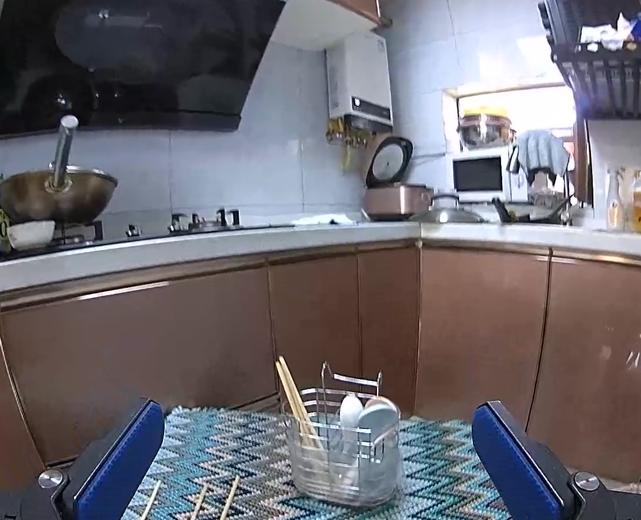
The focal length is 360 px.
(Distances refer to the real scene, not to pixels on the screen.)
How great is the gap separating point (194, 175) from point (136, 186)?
222 millimetres

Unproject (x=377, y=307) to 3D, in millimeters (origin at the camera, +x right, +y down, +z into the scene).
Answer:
(171, 138, 1063)

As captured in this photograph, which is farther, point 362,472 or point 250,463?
point 250,463

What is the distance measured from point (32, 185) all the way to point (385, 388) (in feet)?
3.782

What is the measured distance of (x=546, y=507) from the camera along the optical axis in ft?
0.189

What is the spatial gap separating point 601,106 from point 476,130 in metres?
0.629

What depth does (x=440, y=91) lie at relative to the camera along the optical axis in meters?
1.640

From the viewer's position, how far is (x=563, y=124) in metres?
1.271

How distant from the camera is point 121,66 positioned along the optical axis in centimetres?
82.9

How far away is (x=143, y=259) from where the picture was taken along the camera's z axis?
0.598 m

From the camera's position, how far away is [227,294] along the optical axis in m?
0.729

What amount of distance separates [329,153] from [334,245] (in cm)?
86.7

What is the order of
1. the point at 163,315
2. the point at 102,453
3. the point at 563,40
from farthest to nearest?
the point at 563,40 > the point at 163,315 > the point at 102,453

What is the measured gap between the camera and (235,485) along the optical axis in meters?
0.428

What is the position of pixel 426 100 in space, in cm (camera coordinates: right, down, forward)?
(54.3, -83.8, 169.7)

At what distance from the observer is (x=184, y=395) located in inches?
26.30

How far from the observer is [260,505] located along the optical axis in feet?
1.289

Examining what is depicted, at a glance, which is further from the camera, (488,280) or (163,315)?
(488,280)

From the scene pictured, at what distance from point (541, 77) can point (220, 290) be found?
1.583m

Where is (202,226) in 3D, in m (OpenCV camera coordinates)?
(-0.331, -0.099, 0.986)

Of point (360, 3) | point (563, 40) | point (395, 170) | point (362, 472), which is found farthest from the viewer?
point (395, 170)

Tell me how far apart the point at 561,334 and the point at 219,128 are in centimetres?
131.2

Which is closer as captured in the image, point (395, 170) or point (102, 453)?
point (102, 453)
